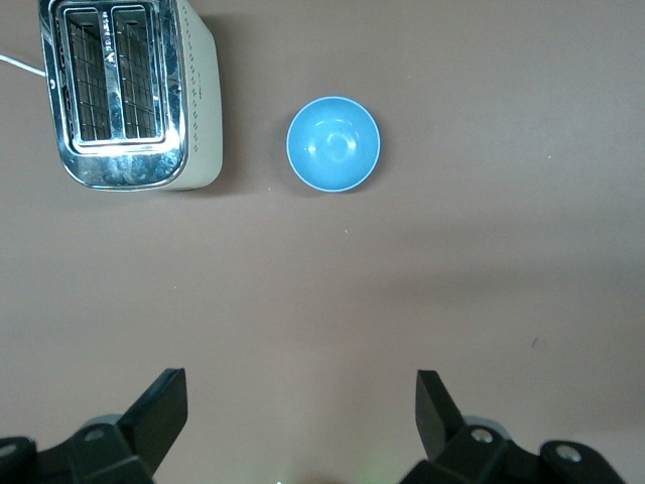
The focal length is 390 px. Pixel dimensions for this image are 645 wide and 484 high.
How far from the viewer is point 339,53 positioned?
0.60 meters

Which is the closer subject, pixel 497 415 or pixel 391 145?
pixel 391 145

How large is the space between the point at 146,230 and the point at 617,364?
2.714ft

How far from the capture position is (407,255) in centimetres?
64.0

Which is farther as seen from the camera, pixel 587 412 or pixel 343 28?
pixel 587 412

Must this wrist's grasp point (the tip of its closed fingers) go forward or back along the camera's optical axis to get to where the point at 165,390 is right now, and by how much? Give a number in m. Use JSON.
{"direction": "back", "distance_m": 0.033}

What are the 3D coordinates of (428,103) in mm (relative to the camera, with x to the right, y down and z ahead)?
(160, -222, 604)

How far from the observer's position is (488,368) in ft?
2.19

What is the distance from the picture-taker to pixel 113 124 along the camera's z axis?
0.45m

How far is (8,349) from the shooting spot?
0.67 meters

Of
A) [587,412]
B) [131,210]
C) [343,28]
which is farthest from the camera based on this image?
[587,412]

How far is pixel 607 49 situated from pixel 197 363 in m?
0.82

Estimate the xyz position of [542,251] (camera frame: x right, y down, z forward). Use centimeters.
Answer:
(35.6, 0.9, 63.7)

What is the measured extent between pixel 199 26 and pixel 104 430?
0.53 meters

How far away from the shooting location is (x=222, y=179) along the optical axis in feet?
2.05

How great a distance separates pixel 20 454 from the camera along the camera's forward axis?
0.10 m

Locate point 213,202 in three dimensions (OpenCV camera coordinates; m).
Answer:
(-0.182, -0.071, 0.630)

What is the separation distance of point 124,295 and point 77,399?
214 mm

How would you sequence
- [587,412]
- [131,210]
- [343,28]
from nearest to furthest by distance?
[343,28], [131,210], [587,412]

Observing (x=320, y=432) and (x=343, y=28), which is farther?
(x=320, y=432)

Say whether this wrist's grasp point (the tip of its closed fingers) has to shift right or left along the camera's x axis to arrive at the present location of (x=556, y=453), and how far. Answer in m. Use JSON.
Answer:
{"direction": "right", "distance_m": 0.068}

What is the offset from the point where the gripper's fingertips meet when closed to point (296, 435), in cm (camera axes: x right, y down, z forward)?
(-4.1, 27.2, 52.5)

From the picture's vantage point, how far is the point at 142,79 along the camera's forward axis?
471 millimetres

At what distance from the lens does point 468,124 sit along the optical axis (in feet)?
2.00

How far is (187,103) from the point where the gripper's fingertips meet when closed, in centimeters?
39.4

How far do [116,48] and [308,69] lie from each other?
0.27m

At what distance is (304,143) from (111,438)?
0.54 m
